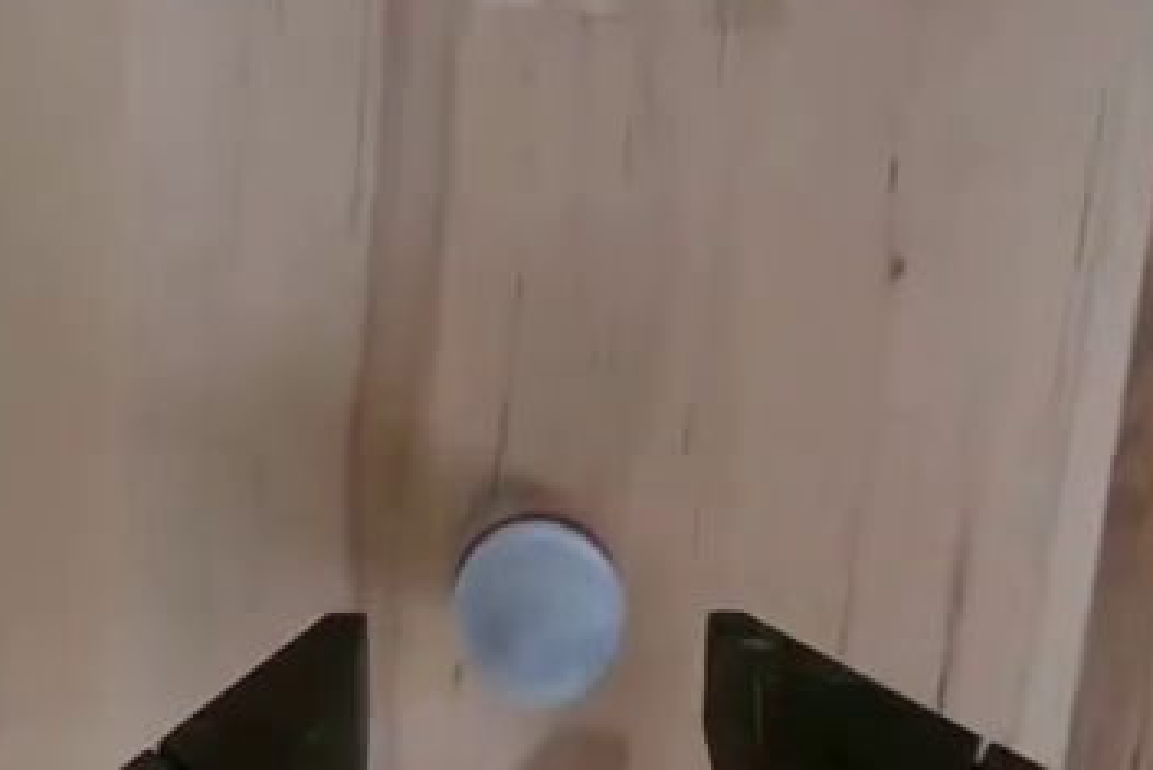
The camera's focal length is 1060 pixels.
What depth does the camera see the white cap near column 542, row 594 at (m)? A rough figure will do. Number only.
0.11
